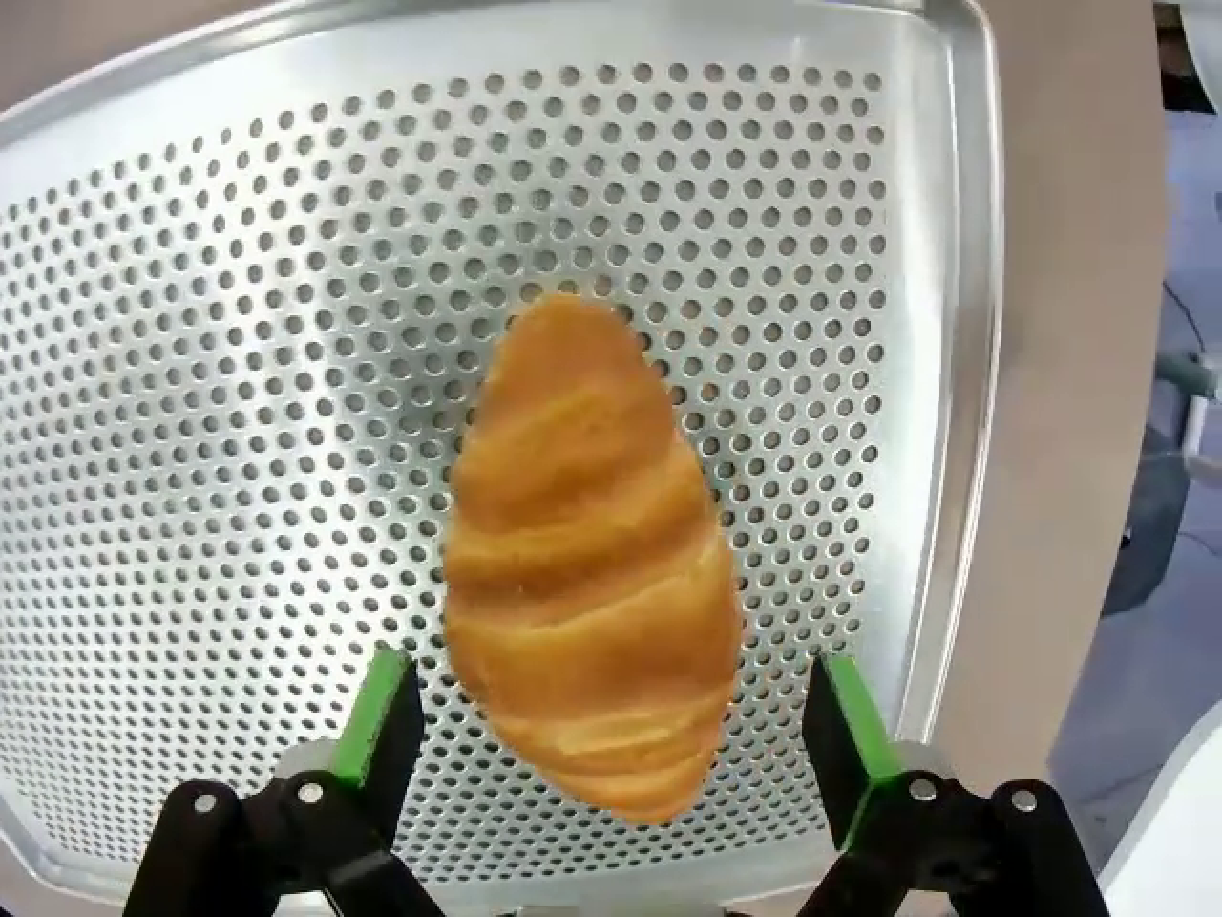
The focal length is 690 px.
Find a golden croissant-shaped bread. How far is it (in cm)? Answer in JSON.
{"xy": [589, 575], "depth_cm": 13.4}
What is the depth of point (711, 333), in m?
0.163
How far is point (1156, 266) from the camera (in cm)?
16.6
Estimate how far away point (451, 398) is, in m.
0.161
